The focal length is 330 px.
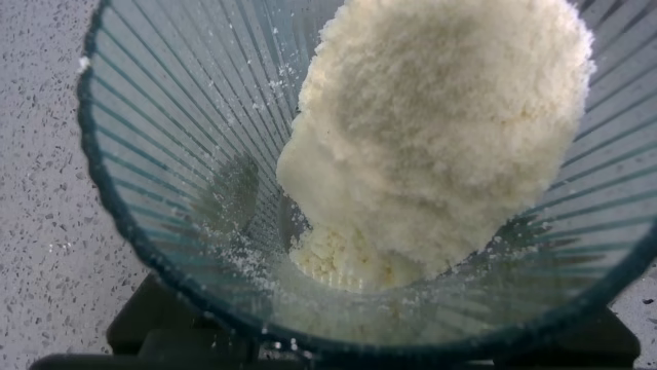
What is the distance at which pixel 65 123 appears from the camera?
0.668ft

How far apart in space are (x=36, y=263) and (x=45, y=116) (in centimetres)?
9.2

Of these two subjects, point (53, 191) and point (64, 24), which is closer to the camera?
point (53, 191)

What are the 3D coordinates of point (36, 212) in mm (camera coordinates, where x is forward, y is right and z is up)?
(192, -167, -17)

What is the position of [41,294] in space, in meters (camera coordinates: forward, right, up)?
(0.177, -0.152, -0.060)

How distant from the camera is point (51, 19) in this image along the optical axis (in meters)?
0.230

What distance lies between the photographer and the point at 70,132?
201 millimetres

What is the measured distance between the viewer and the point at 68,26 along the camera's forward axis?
0.738 ft

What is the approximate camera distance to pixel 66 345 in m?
0.167

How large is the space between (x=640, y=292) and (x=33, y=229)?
0.961ft

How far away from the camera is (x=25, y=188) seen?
0.198 metres

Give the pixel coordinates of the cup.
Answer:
(175,154)

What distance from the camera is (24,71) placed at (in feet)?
0.731

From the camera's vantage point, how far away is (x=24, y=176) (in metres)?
0.200

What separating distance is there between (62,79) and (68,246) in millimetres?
111

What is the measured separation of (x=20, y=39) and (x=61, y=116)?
8.1 cm

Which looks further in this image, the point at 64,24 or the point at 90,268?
the point at 64,24

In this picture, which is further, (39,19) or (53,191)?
(39,19)
